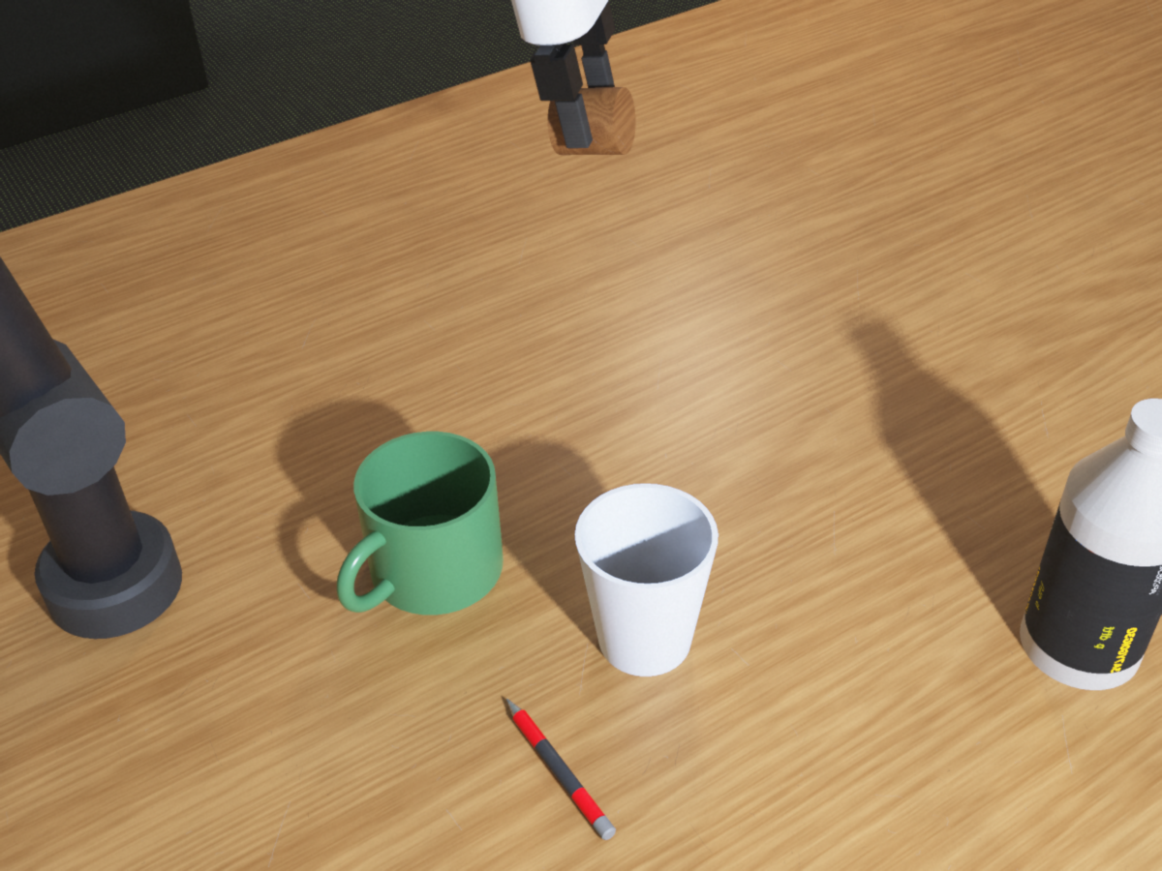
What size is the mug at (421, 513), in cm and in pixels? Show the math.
Real span ≈ 11.1 cm
Endpoints: (418, 613), (425, 432)
Apparent span = √((425 − 418)² + (613 − 432)²) = 181 px
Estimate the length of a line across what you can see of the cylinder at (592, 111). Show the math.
Real span ≈ 4.1 cm
Endpoints: (592, 88), (592, 154)
Apparent span = 154 − 88 = 66 px
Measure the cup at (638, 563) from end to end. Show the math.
Real span ≈ 10.7 cm
Endpoints: (612, 664), (660, 485)
Apparent span = √((660 − 612)² + (664 − 485)²) = 185 px
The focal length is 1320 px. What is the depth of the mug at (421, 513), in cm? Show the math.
Depth = focal length × real span / apparent span = 1320 × 11.1 / 181 = 81.0 cm
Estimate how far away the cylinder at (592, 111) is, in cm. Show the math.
Depth = focal length × real span / apparent span = 1320 × 4.1 / 66 = 82.0 cm
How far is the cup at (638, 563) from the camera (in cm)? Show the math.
Depth = focal length × real span / apparent span = 1320 × 10.7 / 185 = 76.3 cm
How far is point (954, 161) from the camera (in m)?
1.170
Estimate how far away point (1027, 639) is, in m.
0.766
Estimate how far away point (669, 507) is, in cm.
75.4
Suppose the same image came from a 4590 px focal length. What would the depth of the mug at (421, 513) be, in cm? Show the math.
Depth = focal length × real span / apparent span = 4590 × 11.1 / 181 = 281.5 cm
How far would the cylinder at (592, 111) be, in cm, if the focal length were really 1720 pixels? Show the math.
Depth = focal length × real span / apparent span = 1720 × 4.1 / 66 = 106.8 cm
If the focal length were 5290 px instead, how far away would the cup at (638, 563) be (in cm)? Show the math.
Depth = focal length × real span / apparent span = 5290 × 10.7 / 185 = 306.0 cm
